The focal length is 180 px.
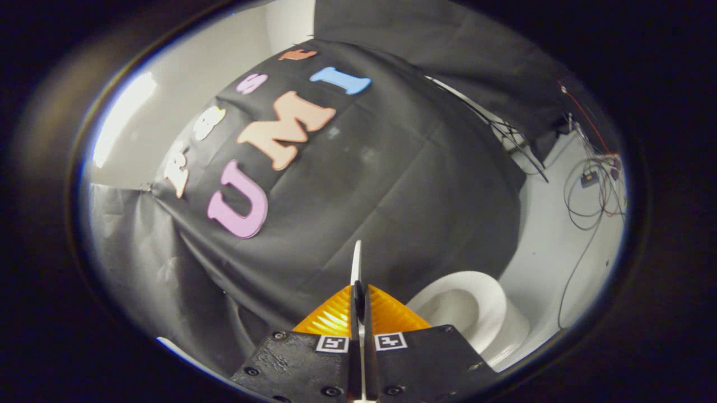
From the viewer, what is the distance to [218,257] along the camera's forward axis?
0.606 meters

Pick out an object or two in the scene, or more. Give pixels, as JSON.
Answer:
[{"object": "pale floor", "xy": [552, 246]}, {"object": "white toilet", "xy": [475, 313]}, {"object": "toilet lid", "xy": [356, 263]}]

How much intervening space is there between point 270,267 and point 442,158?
0.805m

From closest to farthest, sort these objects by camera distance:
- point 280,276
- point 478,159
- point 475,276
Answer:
point 475,276 < point 478,159 < point 280,276

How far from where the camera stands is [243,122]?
66.4 cm

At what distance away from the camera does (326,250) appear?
1.966 feet

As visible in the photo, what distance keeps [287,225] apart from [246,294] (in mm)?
413

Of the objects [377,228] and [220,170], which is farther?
[220,170]

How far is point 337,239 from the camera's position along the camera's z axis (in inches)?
23.40

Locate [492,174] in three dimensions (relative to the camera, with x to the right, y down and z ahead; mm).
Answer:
(474, -127, 531)

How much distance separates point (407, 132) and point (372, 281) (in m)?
0.603

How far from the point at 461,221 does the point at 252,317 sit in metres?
0.876

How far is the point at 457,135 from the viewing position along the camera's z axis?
1.792 ft

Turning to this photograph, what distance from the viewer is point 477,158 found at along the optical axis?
0.538 m

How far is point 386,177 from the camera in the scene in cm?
57.7

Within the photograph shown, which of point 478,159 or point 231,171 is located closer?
point 478,159

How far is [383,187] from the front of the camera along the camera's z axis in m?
0.577

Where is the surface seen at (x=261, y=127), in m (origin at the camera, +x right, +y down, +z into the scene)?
(-0.461, -0.399, 0.645)
